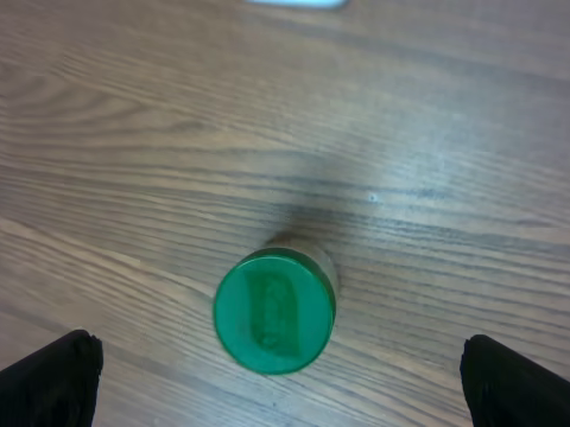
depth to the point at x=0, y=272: 327 millimeters.
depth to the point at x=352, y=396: 282 millimeters.
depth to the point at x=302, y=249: 248 millimeters.
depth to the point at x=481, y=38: 263 millimeters.
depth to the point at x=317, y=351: 200 millimeters.
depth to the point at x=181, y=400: 303 millimeters.
